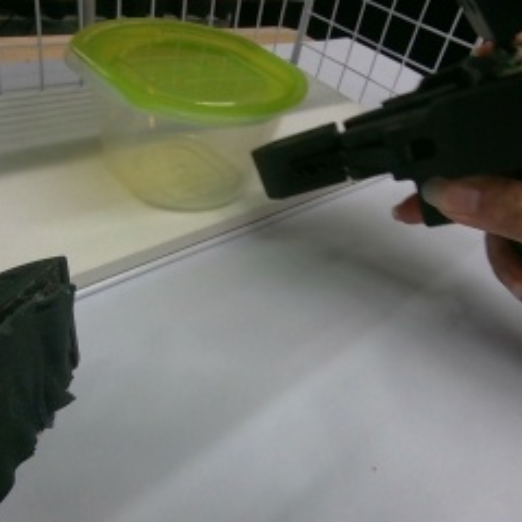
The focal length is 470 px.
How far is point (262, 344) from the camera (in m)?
0.204
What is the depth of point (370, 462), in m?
0.175
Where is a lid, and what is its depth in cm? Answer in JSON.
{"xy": [192, 72], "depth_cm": 23.3}
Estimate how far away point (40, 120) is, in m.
0.268
